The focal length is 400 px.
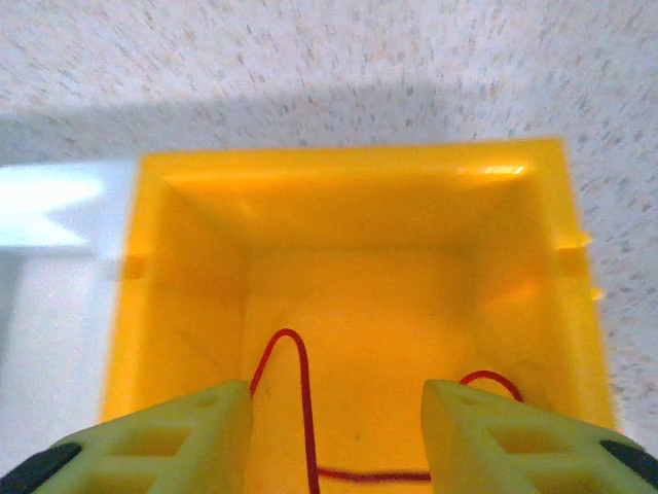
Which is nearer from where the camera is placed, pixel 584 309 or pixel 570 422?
pixel 570 422

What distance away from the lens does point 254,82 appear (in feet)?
0.713

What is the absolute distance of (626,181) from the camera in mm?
179

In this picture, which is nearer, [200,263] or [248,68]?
[200,263]

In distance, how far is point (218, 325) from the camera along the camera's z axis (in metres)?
0.149

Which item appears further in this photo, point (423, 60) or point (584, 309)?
point (423, 60)

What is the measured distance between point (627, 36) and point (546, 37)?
0.037m

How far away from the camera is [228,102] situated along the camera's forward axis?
0.216 meters

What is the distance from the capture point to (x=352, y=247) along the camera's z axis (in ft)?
0.569

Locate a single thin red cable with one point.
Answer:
(308, 411)

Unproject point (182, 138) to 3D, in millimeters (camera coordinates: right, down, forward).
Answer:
(-79, -60, 214)

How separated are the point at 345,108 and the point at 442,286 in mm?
103

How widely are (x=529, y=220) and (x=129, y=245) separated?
0.359 feet

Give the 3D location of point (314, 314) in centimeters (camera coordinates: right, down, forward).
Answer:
(-0.7, 2.8, 17.6)

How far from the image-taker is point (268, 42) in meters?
0.223

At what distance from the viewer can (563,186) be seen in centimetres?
10.3

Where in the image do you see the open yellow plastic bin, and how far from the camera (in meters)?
[349, 195], 0.121 meters

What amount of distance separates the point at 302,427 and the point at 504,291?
0.316ft

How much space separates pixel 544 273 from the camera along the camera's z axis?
103mm
